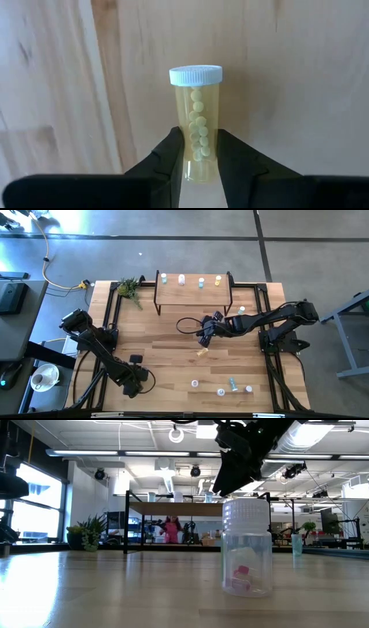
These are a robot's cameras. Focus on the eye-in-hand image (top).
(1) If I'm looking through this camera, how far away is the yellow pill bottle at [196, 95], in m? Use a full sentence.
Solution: Measured from the camera, the yellow pill bottle at [196, 95] is 0.094m away.
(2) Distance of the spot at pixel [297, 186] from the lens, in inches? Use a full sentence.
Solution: Measured from the camera, the spot at pixel [297, 186] is 1.7in away.
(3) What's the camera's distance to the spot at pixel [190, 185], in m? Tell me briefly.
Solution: The depth of the spot at pixel [190, 185] is 0.132m.
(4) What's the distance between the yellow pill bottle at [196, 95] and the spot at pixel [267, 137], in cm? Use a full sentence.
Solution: The yellow pill bottle at [196, 95] and the spot at pixel [267, 137] sit about 6.0cm from each other.
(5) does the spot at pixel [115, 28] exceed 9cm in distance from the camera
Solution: Yes
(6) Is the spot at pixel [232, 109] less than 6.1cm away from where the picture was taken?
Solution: No
